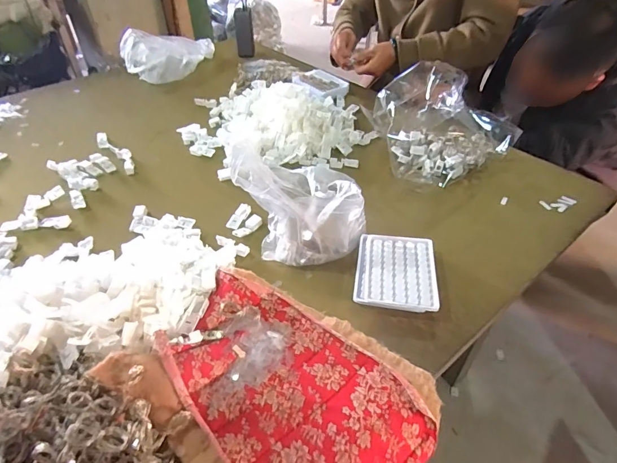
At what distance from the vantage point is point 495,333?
1.276 meters

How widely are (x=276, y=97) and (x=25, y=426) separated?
707mm

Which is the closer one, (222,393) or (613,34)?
(222,393)

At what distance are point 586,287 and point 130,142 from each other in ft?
5.154

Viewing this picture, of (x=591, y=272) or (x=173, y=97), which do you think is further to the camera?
(x=591, y=272)

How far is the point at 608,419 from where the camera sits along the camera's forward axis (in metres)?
1.119

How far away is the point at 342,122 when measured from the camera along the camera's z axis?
0.893 metres

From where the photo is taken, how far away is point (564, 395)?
3.817ft

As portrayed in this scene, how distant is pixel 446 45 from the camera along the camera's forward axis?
0.978m

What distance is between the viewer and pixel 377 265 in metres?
0.564

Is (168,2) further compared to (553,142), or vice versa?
(168,2)

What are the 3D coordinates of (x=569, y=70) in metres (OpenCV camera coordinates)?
(0.607, -0.373, 0.936)

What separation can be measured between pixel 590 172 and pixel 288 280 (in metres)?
1.163

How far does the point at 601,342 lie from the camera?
1.330 metres

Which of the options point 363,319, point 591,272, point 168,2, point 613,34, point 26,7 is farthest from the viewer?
point 168,2

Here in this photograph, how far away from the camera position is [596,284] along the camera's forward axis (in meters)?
1.453

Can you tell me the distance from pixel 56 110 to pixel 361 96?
77.0 cm

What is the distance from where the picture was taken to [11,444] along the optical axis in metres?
0.358

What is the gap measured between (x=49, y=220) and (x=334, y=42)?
2.690 feet

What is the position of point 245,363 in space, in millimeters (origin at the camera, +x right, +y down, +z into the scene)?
(-73, 154, 457)

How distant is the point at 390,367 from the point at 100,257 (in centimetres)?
41.7

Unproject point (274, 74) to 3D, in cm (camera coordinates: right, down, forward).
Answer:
(-9.4, -42.9, 108.1)

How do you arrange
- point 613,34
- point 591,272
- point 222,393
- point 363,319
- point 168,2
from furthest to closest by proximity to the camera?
point 168,2 > point 591,272 > point 613,34 > point 363,319 > point 222,393
